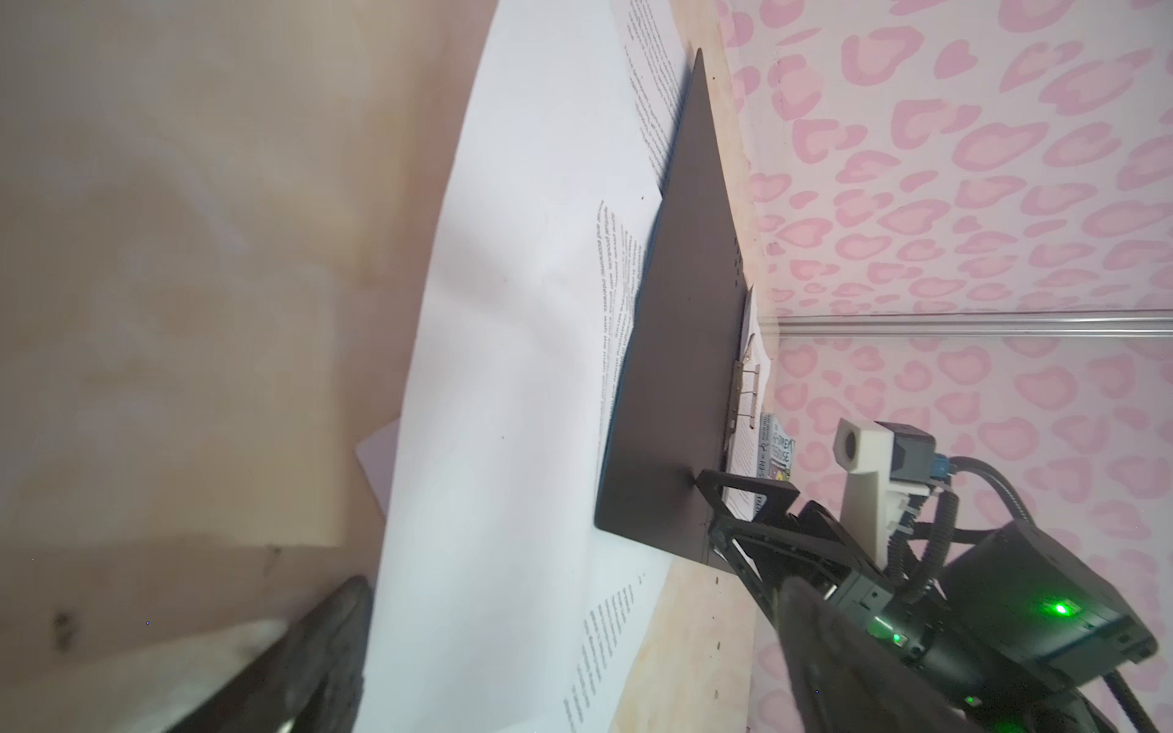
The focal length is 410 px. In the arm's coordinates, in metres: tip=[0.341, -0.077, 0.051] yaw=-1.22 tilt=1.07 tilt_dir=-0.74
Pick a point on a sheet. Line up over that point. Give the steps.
Sheet: at (482, 591)
Going straight down, the gripper lands at: (438, 555)
Offset right in the picture ≈ 0.018 m
Offset up in the picture ≈ -0.018 m
Picture right, in the arm's axes = (cos(yaw), sin(yaw)) = (cos(-1.22), sin(-1.22)) = (0.344, -0.939)
Picture up, in the arm's axes = (-sin(yaw), cos(yaw)) = (0.939, 0.344)
Move = offset right × picture right + offset up × picture up = 0.018 × (0.344, -0.939) + (-0.018) × (0.939, 0.344) = (-0.011, -0.023) m
New position = tip + move = (0.341, -0.077) + (-0.011, -0.023) = (0.330, -0.100) m
Length of the move = √((-0.011)² + (-0.023)²) = 0.025 m
Lined up before moving (within 0.02 m)? 0.025 ≥ 0.02, so no
